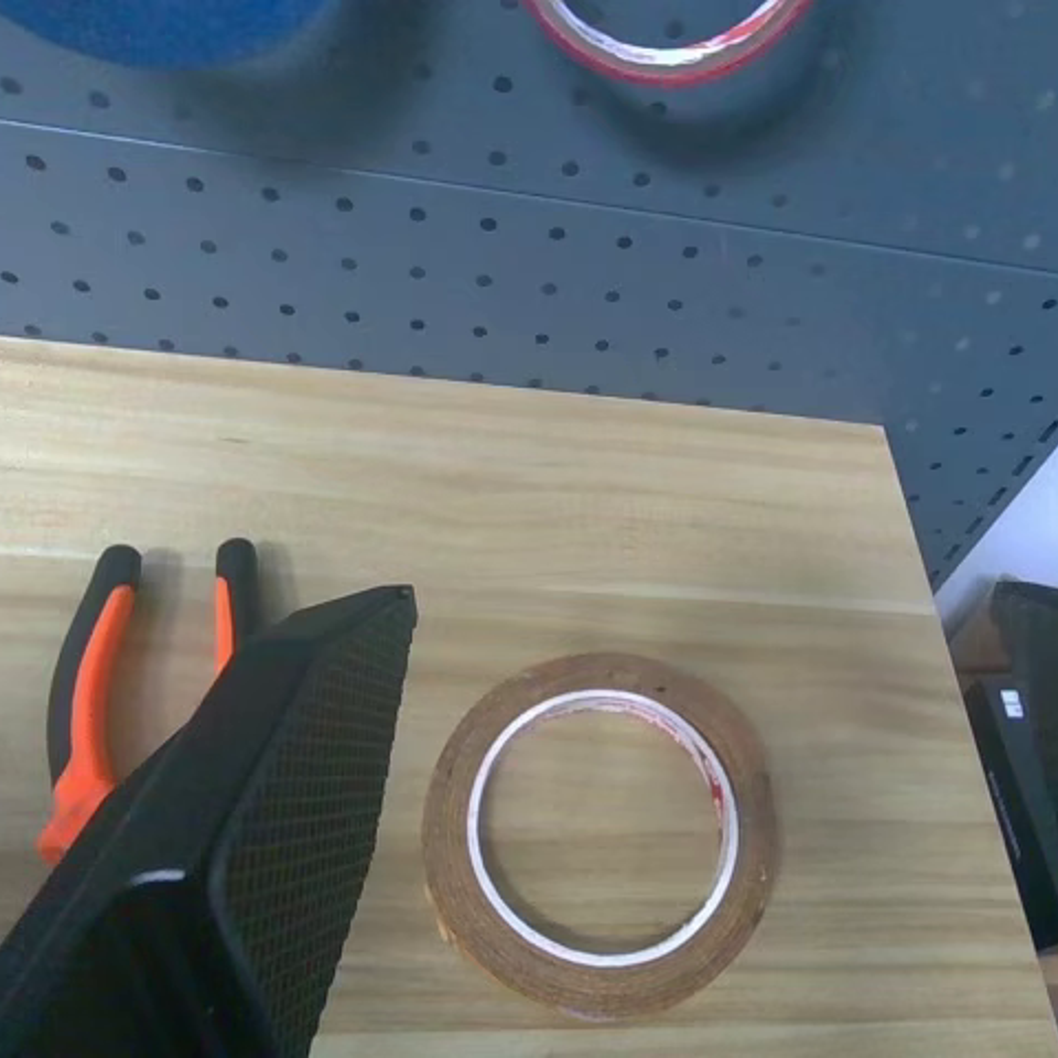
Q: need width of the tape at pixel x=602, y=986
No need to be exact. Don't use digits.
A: ninety-nine millimetres
